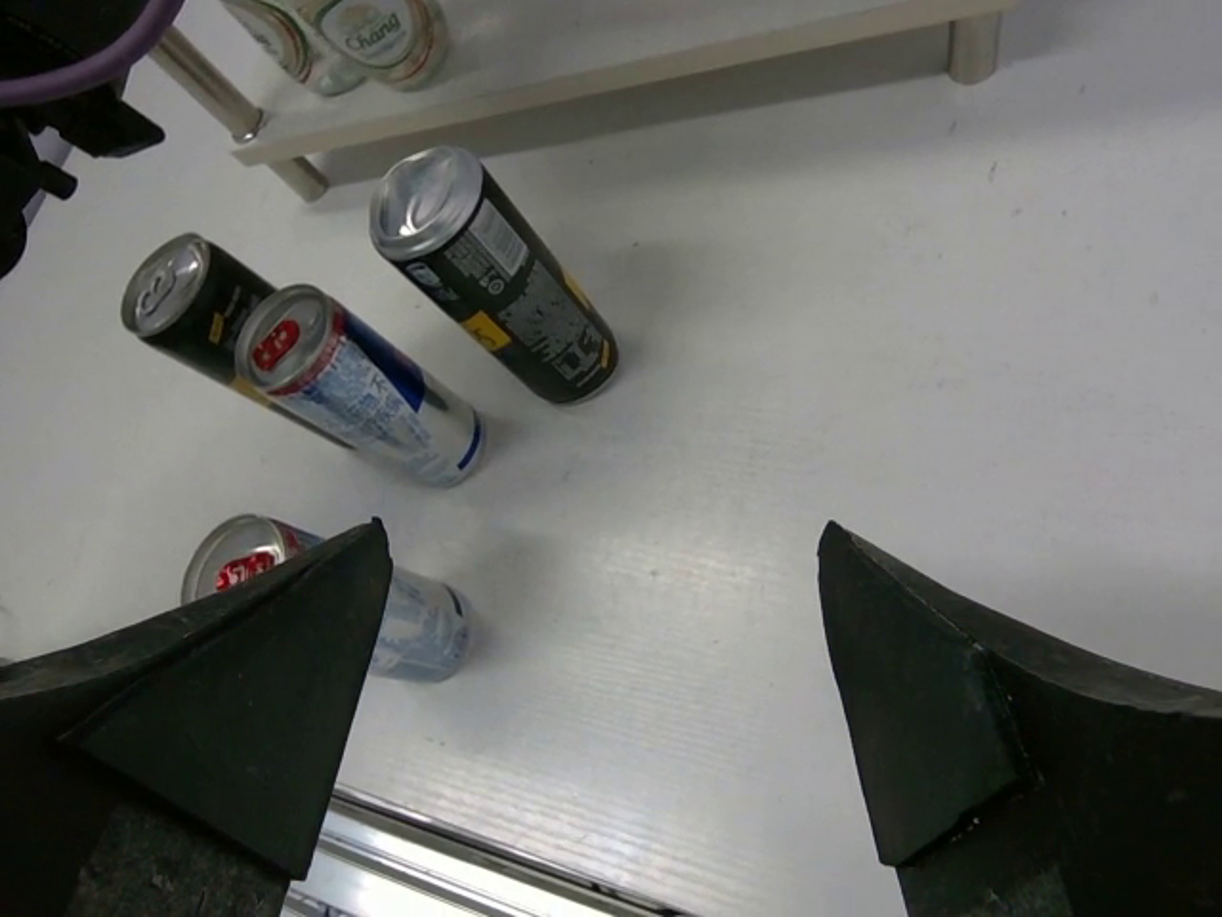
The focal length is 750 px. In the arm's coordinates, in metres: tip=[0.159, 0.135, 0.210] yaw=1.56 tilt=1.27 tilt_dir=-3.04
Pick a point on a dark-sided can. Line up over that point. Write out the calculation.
Dark-sided can: at (188, 300)
Spot straight below the gripper: (787, 660)
Offset right in the picture ≈ -0.231 m
Offset up in the picture ≈ 0.148 m
Picture right, in the arm's axes = (cos(yaw), sin(yaw)) = (cos(1.56), sin(1.56)) = (0.011, 1.000)
Picture up, in the arm's axes = (-sin(yaw), cos(yaw)) = (-1.000, 0.011)
Move = offset right · picture right + offset up · picture up = -0.231 · (0.011, 1.000) + 0.148 · (-1.000, 0.011) = (-0.151, -0.229) m
Goal = tip + move = (0.159, 0.135) + (-0.151, -0.229) = (0.008, -0.094) m
Length of the move = √((-0.151)² + (-0.229)²) = 0.274 m
Already lined up (within 0.02 m)? 0.274 ≥ 0.02, so no
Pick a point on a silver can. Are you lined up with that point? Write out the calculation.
Silver can: at (426, 631)
Spot straight below the gripper: (787, 660)
Offset right in the picture ≈ -0.161 m
Offset up in the picture ≈ 0.014 m
Picture right, in the arm's axes = (cos(yaw), sin(yaw)) = (cos(1.56), sin(1.56)) = (0.011, 1.000)
Picture up, in the arm's axes = (-sin(yaw), cos(yaw)) = (-1.000, 0.011)
Move = offset right · picture right + offset up · picture up = -0.161 · (0.011, 1.000) + 0.014 · (-1.000, 0.011) = (-0.016, -0.161) m
Goal = tip + move = (0.159, 0.135) + (-0.016, -0.161) = (0.143, -0.026) m
Length of the move = √((-0.016)² + (-0.161)²) = 0.162 m
Lined up (within 0.02 m)? 0.162 ≥ 0.02, so no
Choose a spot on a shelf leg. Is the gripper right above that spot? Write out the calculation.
Shelf leg: at (978, 33)
Spot straight below the gripper: (787, 660)
Offset right in the picture ≈ 0.124 m
Offset up in the picture ≈ 0.298 m
Picture right, in the arm's axes = (cos(yaw), sin(yaw)) = (cos(1.56), sin(1.56)) = (0.011, 1.000)
Picture up, in the arm's axes = (-sin(yaw), cos(yaw)) = (-1.000, 0.011)
Move = offset right · picture right + offset up · picture up = 0.124 · (0.011, 1.000) + 0.298 · (-1.000, 0.011) = (-0.297, 0.127) m
Goal = tip + move = (0.159, 0.135) + (-0.297, 0.127) = (-0.138, 0.262) m
Length of the move = √((-0.297)² + 0.127²) = 0.323 m
Lined up (within 0.02 m)? 0.323 ≥ 0.02, so no
